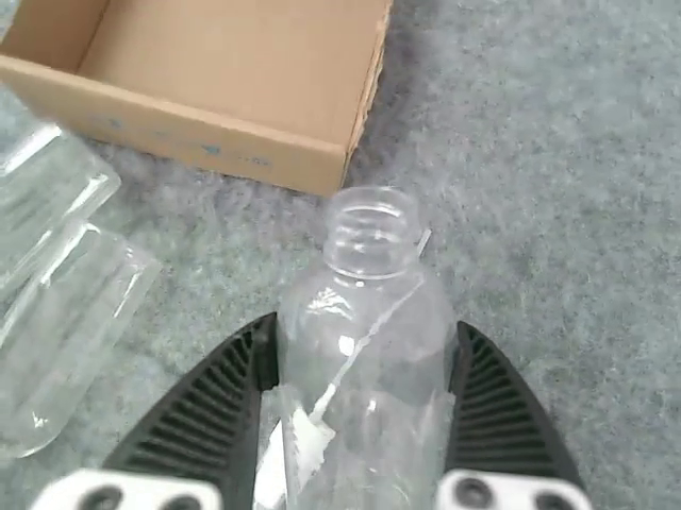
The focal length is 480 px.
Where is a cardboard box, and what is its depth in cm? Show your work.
Pixel: (214, 132)
Opposite edges: (21, 97), (372, 97)
Span in pixels = 372 - 21 = 351 px
Physical span ≈ 16.0 cm
Depth = focal length · physical span / span in pixels = 480 · 16.0 / 351 = 21.9 cm
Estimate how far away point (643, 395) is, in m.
0.236
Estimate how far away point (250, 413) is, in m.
0.100
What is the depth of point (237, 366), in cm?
11.2
